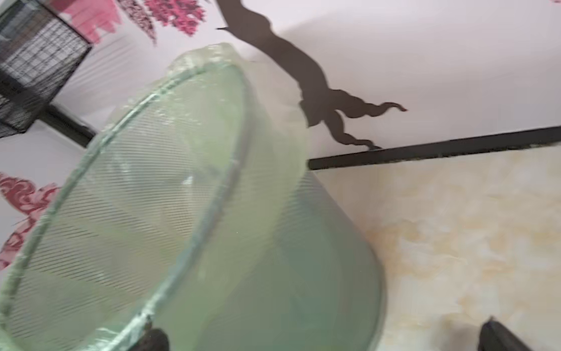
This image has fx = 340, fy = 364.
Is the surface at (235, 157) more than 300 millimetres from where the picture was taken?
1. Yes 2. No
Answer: 2.
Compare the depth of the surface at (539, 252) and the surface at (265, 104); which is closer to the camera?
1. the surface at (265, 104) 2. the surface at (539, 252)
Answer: 1.
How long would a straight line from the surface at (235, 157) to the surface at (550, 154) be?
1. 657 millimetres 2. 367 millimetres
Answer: 2.
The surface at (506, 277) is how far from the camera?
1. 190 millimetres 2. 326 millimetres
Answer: 2.
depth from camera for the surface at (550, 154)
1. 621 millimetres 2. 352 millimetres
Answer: 2.
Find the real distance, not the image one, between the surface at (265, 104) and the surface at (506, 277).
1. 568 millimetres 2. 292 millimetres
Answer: 2.
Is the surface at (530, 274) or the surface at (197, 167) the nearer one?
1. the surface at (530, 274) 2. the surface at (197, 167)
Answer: 1.
